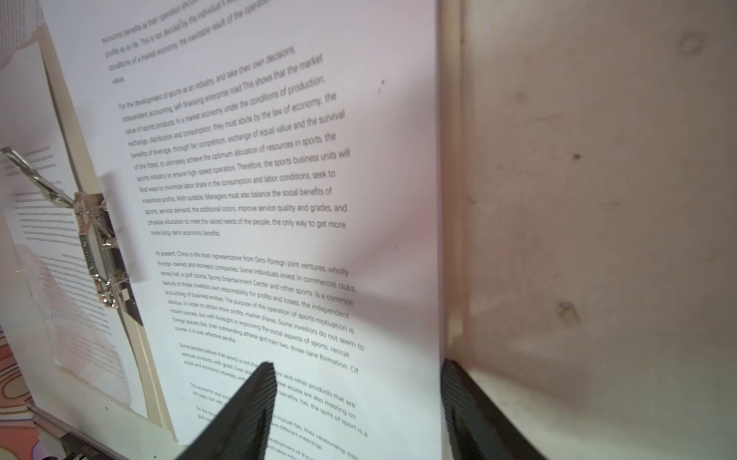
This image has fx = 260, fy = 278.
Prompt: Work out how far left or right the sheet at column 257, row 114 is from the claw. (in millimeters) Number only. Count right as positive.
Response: -42

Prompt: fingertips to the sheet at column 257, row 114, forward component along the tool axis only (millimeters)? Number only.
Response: 61

